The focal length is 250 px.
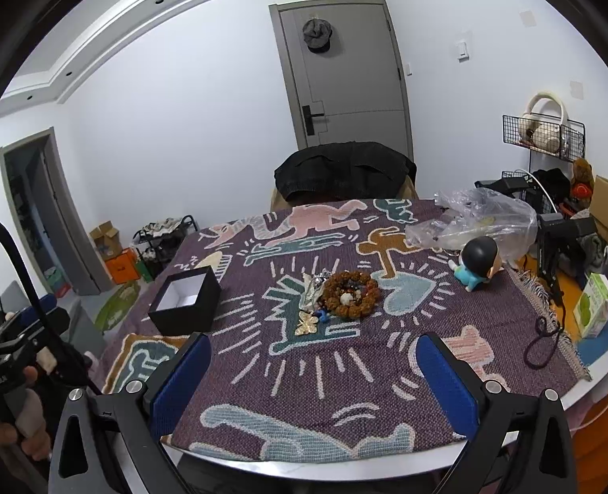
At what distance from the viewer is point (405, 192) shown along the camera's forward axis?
75.8cm

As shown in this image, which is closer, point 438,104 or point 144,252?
point 438,104

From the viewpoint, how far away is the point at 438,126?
1.197 metres

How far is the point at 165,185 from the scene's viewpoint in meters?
1.873

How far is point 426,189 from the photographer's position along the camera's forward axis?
1605 millimetres

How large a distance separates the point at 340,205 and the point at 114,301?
254.9 cm

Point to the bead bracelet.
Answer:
(351, 293)

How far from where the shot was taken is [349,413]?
0.701ft

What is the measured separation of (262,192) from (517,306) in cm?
187.1

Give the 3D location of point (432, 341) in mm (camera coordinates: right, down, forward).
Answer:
(54, 39, 87)

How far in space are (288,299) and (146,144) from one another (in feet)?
6.932

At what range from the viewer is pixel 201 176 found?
6.077ft

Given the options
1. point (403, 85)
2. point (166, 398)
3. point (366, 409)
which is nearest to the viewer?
point (166, 398)

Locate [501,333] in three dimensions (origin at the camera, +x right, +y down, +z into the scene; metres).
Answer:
(0.269, 0.112, 0.238)

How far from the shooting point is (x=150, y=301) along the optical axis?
46.5cm

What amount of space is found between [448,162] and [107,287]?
3.492 meters

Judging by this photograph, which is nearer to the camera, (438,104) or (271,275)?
(271,275)

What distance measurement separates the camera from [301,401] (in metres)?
0.238
